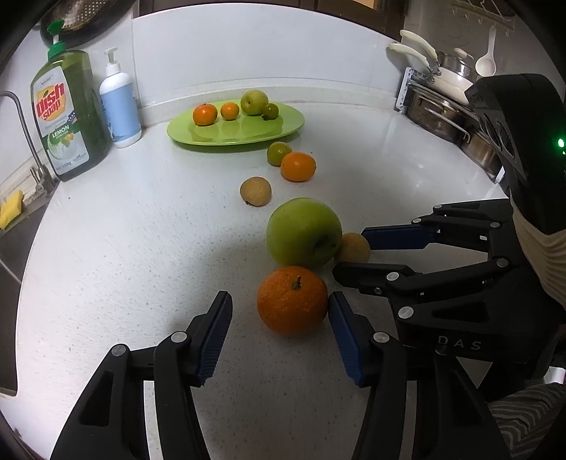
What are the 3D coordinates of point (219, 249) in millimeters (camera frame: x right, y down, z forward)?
(-46, 7, 164)

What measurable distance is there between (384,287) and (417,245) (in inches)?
2.18

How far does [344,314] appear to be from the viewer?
94 millimetres

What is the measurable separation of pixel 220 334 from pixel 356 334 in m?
0.061

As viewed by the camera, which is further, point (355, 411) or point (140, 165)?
point (140, 165)

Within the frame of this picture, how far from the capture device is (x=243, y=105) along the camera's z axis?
323 millimetres

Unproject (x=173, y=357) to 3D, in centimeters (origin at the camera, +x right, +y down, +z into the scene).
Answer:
(-3.7, 4.1, 6.1)

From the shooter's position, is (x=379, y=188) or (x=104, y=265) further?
(x=379, y=188)

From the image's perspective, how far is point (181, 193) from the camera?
0.204 m

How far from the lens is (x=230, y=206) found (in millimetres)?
195

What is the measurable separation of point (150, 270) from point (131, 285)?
0.019 m

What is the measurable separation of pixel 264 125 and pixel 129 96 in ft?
0.782

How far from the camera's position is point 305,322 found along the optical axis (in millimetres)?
107

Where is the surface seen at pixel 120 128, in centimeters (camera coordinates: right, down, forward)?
(-26.4, -18.4, 25.1)

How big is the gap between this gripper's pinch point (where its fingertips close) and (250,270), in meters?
0.034

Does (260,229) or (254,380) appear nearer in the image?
(254,380)

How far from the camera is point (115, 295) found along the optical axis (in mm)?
129

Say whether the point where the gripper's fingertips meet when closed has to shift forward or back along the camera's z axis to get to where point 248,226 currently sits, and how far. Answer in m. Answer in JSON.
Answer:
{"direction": "forward", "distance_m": 0.050}

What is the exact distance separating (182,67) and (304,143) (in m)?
0.297

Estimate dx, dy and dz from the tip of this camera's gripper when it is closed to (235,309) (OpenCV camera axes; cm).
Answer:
(-2.9, 1.0, 0.4)

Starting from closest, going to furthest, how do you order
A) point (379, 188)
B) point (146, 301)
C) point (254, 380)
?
point (254, 380) → point (146, 301) → point (379, 188)

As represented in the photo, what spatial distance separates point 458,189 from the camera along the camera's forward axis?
26.8cm

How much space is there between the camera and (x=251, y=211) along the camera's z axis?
0.192 m

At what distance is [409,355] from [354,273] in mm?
68

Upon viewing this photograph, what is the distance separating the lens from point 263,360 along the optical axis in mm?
114

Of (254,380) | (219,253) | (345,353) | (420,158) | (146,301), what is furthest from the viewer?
(420,158)

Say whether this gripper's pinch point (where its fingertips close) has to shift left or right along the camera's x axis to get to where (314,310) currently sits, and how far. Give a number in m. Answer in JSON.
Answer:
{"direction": "right", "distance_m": 0.018}
